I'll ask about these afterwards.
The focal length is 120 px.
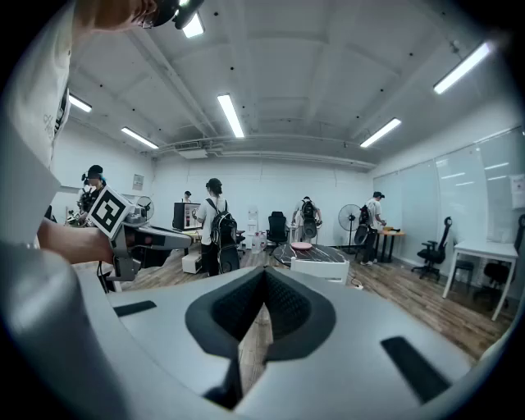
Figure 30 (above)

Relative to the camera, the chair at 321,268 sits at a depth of 0.7 meters.
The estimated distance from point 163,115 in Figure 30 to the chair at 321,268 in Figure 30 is 4.2 meters.
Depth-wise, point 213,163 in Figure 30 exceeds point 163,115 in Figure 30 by 1.7 meters.
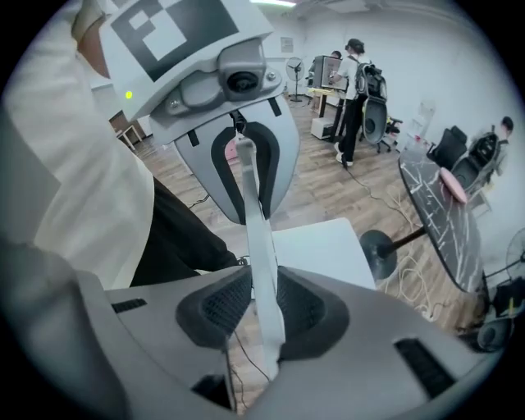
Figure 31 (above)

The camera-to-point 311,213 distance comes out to 1.1 meters.
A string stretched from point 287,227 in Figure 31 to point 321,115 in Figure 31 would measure 2.0 meters.
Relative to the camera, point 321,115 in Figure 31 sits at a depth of 1.7 meters.
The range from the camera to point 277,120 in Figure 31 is 0.1 meters.
